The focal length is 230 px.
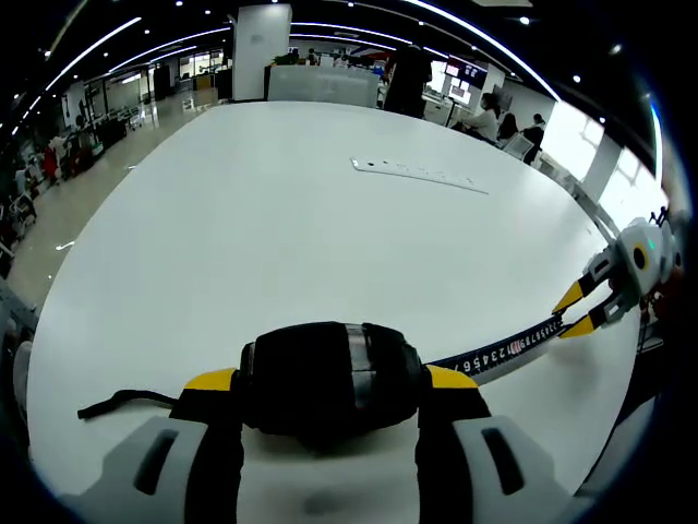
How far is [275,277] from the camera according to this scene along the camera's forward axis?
0.635 feet

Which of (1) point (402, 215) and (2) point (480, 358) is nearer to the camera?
(2) point (480, 358)

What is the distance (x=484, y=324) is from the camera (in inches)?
7.79

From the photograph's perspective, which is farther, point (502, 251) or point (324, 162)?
point (324, 162)

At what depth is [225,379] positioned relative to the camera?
87 millimetres

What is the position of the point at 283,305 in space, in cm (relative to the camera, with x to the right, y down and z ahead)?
(-4.7, 2.5, 17.9)

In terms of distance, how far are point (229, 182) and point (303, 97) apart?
0.741 metres

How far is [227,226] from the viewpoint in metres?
0.223

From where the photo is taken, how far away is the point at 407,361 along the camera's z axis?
91 mm

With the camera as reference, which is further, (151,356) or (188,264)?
(188,264)

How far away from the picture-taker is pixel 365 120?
1.997 feet

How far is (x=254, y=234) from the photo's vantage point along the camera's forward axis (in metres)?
0.222

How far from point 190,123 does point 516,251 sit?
86.0 centimetres

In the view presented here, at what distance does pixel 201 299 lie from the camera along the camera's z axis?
0.166 metres

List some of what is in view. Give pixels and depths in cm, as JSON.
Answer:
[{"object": "black tape measure case", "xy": [328, 377], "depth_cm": 8.1}, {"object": "blade", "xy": [507, 352], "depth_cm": 17.0}]

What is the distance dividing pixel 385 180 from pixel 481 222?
0.171 m

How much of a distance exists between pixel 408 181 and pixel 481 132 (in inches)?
119.93

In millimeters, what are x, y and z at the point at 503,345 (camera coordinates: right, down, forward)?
(151, 68, 173)
